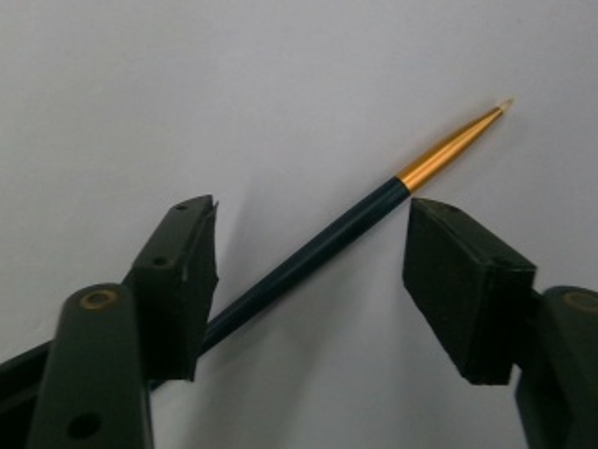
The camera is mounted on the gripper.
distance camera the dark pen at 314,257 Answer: 5 inches
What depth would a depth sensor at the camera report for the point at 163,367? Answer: 3 inches
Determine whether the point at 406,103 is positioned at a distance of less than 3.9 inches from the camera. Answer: no
